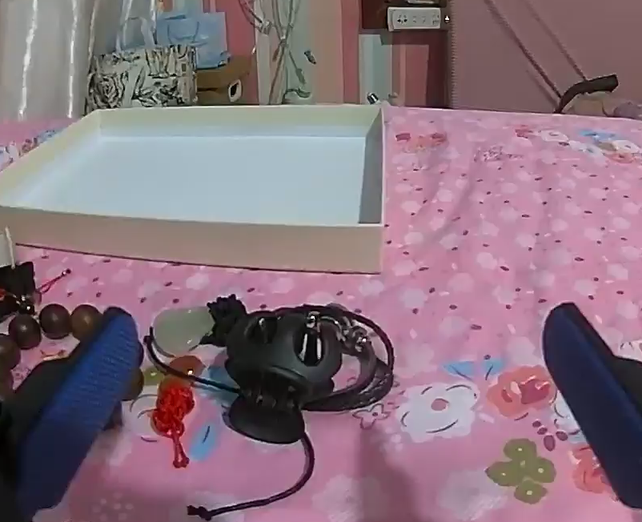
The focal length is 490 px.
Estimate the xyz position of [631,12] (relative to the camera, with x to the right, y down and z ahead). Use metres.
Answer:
(0.864, -0.642, 1.030)

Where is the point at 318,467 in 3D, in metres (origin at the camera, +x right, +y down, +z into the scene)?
(-0.002, 0.083, 0.186)

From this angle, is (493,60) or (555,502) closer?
(555,502)

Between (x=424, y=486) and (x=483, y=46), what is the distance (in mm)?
1172

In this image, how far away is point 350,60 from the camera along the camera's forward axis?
126.9cm

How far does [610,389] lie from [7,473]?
3.99 inches

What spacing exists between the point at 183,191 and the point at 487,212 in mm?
244

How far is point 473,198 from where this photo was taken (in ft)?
1.20

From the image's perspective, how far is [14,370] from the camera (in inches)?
8.84

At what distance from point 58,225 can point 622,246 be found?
385 millimetres

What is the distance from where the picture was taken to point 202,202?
0.38 meters

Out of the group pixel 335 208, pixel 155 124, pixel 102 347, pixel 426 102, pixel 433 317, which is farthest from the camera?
pixel 426 102

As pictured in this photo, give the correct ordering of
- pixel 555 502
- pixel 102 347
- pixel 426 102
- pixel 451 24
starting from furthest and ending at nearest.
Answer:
1. pixel 426 102
2. pixel 451 24
3. pixel 555 502
4. pixel 102 347

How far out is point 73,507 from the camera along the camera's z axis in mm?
160

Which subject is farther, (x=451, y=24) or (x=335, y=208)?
(x=451, y=24)

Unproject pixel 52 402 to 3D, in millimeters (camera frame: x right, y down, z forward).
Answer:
(-46, 26, 74)

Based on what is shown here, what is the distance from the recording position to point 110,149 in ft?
1.63

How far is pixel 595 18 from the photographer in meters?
1.05

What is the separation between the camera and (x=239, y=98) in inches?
48.63

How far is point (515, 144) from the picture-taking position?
0.44m

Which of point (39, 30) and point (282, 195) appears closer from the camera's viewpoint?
point (282, 195)

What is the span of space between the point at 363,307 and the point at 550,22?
45.51 inches

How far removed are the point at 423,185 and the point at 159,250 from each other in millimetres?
216
